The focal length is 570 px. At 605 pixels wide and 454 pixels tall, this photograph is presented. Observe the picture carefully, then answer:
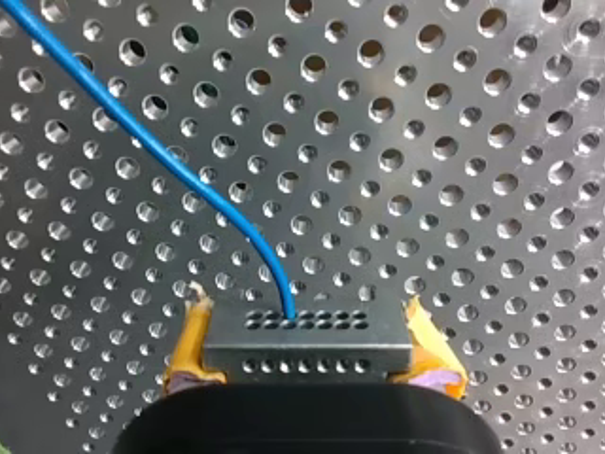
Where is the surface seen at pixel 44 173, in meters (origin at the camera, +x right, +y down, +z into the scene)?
(-0.102, -0.021, 0.227)

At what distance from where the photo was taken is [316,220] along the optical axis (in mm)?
233

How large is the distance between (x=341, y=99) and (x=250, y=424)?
0.149 metres

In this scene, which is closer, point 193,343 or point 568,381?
point 193,343

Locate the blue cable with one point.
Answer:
[167,163]

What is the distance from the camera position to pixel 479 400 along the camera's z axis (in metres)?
0.282

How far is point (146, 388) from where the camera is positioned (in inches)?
11.30

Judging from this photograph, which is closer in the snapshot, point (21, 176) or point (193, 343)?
point (193, 343)

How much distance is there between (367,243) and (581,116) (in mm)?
91

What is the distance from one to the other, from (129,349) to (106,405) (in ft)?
0.147

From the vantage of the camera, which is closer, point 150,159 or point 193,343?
point 193,343

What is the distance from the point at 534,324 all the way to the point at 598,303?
0.091 ft

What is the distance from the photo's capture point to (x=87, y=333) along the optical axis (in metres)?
0.270

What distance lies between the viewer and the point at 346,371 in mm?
112

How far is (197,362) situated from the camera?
4.48 inches

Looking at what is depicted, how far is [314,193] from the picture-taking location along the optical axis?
0.748 ft

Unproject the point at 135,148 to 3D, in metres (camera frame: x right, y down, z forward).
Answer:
(-0.065, -0.030, 0.220)

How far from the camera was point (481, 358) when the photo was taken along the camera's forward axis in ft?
0.877
